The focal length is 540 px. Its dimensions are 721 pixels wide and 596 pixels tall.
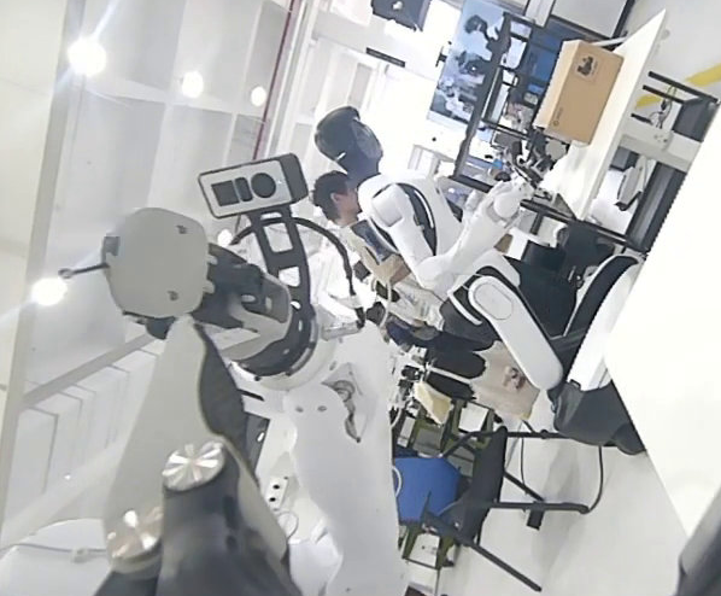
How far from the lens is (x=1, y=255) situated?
13.307 ft

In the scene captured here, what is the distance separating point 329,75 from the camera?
5481 millimetres

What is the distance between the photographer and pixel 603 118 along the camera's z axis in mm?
1669

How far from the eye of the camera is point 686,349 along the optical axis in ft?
1.337

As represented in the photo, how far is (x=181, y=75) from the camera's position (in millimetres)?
4767

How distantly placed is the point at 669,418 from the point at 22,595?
1.754 feet

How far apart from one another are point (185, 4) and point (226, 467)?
200.03 inches

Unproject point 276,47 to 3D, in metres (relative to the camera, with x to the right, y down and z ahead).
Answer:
(-0.685, -2.315, 5.345)

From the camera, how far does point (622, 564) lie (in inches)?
71.72

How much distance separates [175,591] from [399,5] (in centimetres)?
481.7

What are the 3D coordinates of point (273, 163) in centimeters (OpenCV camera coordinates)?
(-5.5, -9.5, 41.2)

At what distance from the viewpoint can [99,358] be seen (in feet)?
17.183

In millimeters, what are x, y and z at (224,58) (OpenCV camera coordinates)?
(-1044, -2031, 5036)

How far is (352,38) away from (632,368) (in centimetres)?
527.6

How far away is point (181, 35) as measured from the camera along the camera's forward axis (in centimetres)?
459.0

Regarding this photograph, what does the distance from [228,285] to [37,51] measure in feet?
12.744

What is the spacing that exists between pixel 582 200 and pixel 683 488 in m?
1.394

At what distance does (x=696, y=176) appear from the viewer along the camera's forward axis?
1.595ft
